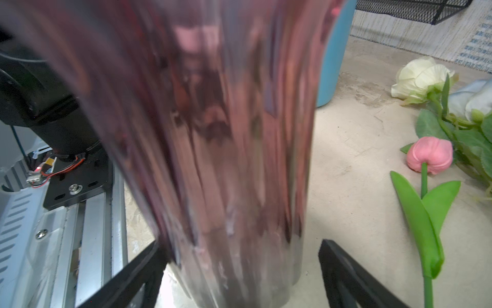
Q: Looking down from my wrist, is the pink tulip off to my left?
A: no
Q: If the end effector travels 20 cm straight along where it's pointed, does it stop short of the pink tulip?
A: no
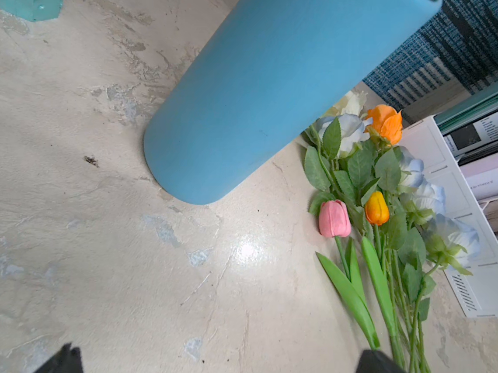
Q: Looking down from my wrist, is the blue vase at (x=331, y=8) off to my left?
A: no
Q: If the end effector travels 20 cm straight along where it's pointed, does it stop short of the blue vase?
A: no
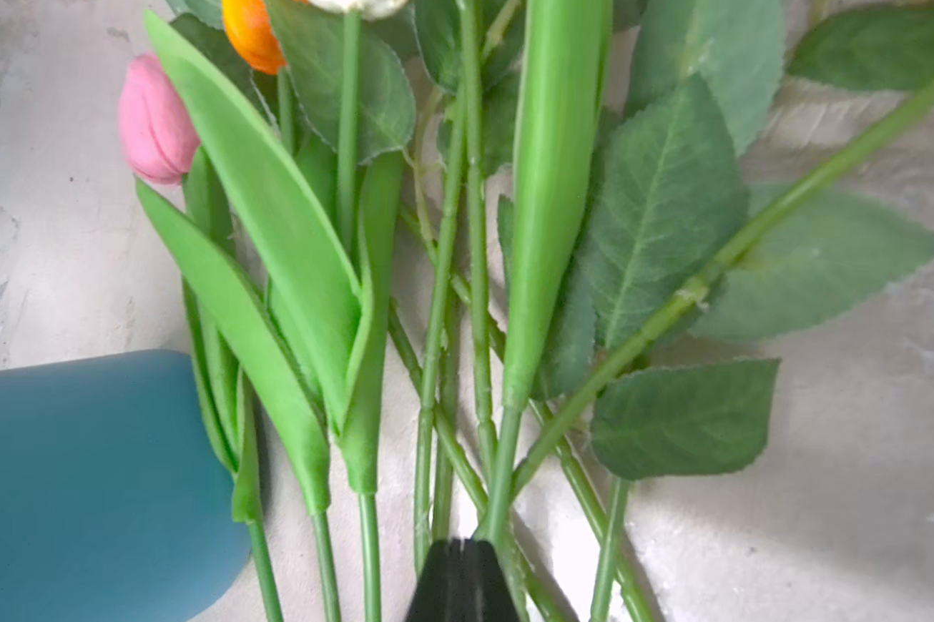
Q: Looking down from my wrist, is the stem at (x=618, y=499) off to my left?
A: no
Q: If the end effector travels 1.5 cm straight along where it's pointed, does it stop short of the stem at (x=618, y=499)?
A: yes
